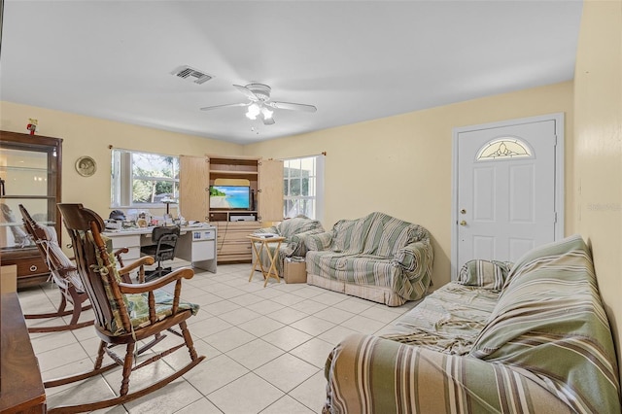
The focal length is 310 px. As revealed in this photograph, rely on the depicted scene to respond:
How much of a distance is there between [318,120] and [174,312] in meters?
3.60

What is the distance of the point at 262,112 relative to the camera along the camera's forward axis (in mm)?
3662

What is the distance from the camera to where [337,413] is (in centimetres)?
124

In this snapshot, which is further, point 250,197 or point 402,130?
point 250,197

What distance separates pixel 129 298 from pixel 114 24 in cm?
202

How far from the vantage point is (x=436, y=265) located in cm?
409

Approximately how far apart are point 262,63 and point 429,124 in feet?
7.91

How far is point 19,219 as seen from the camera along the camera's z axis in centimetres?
391

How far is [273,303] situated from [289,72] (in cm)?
251

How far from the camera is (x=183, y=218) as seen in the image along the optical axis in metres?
5.15

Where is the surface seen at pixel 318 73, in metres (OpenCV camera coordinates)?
(0.07, -1.31, 3.08)

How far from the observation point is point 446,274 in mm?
3994

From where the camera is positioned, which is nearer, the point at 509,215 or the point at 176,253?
the point at 509,215

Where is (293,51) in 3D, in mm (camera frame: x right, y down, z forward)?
(-144, -1315, 2656)

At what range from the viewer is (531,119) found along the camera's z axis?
11.2ft

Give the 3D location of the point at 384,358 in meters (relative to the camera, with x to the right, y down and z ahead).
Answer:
(0.27, 0.55, 1.15)

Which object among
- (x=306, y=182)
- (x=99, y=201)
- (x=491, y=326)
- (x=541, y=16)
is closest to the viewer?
(x=491, y=326)

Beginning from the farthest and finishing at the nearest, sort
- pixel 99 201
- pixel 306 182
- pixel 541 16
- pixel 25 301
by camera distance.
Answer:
1. pixel 306 182
2. pixel 99 201
3. pixel 25 301
4. pixel 541 16

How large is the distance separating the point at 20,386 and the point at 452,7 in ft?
9.02

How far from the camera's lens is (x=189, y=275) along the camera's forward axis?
204 cm

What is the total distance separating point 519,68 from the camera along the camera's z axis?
9.70ft

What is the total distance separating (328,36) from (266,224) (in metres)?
4.08
